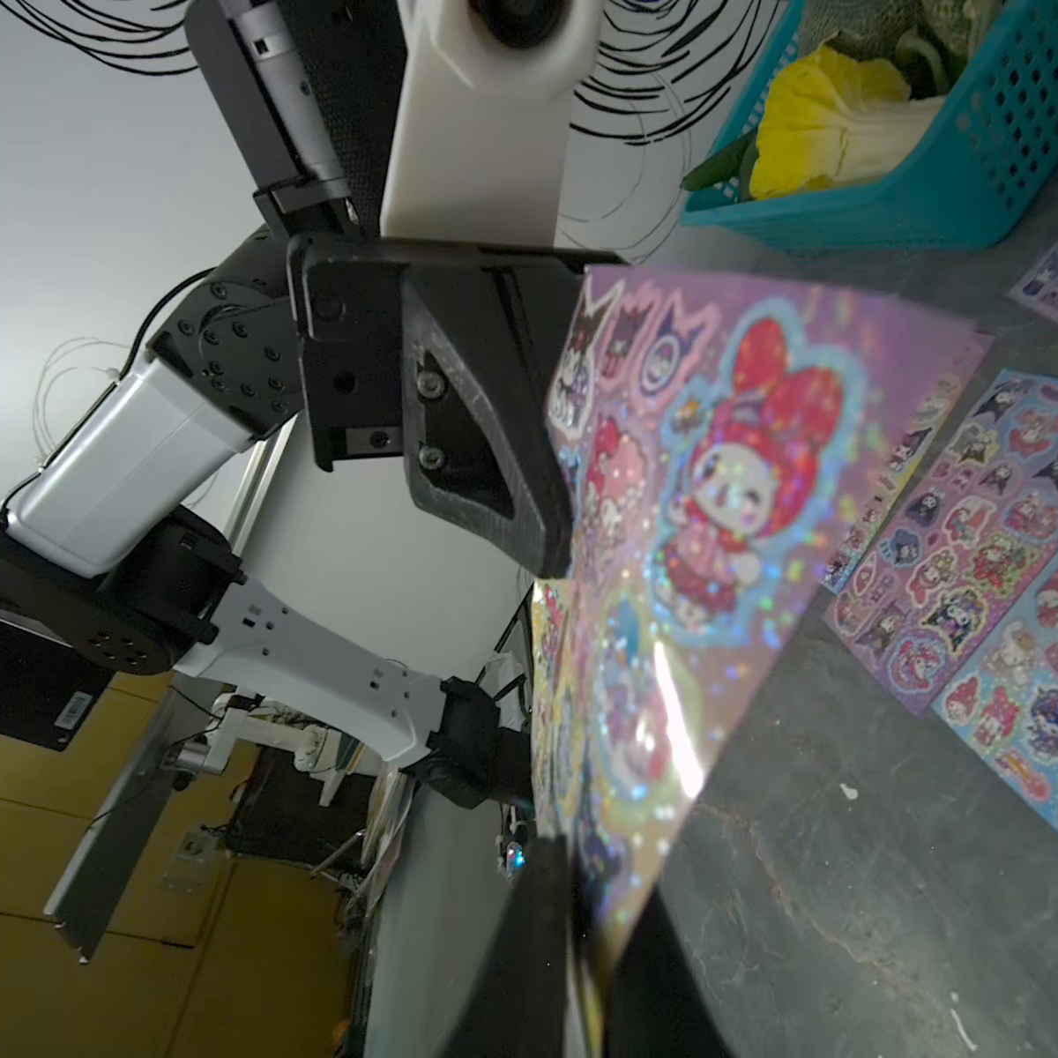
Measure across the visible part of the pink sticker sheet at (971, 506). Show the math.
Actual size ≈ 8.1 cm
Edge pixels: (928, 472), (1043, 565)
Size in the image = √((1043 − 928)² + (565 − 472)²) = 148 px
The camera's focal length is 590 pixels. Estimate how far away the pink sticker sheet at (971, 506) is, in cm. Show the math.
Depth = focal length × actual size / size in the image = 590 × 8.1 / 148 = 32.3 cm
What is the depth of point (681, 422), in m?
0.074
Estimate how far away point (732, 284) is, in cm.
7.0
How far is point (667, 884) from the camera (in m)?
0.406
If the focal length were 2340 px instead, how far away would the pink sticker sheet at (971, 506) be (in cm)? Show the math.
Depth = focal length × actual size / size in the image = 2340 × 8.1 / 148 = 128.1 cm
